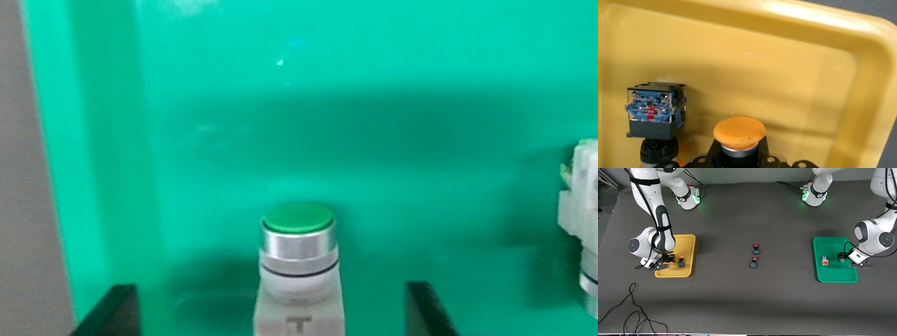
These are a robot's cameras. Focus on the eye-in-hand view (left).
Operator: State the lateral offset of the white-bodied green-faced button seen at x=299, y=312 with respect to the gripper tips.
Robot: My estimate is 0.3 inches to the right.
